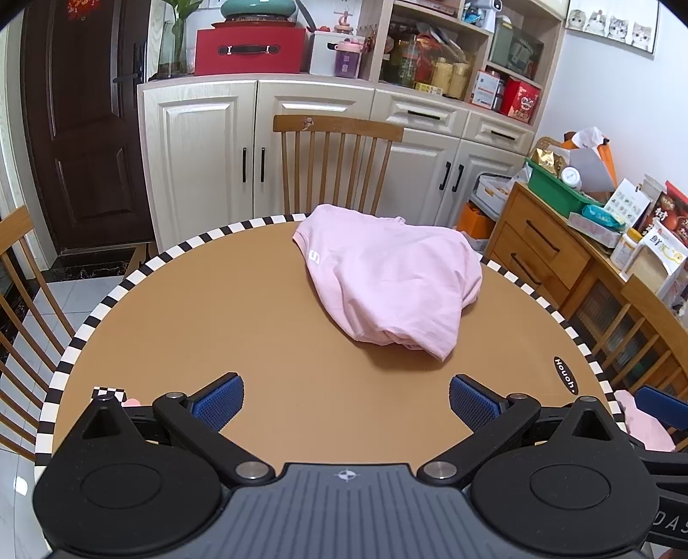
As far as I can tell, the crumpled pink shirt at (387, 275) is 18.7 inches from the camera.
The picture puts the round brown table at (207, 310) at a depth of 17.4 inches.
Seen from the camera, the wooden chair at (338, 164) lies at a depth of 46.2 inches.
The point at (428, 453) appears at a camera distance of 13.1 inches.
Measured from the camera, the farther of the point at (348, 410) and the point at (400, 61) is the point at (400, 61).
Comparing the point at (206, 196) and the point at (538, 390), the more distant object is the point at (206, 196).
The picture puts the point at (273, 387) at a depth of 14.6 inches.
